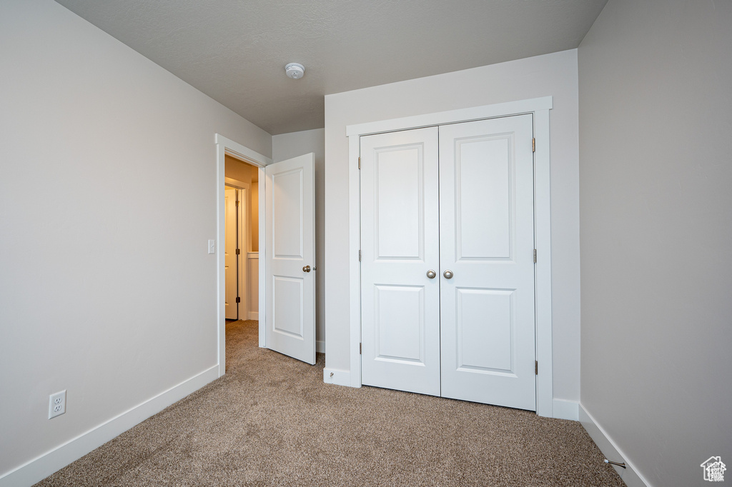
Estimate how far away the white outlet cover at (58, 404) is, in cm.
156.5
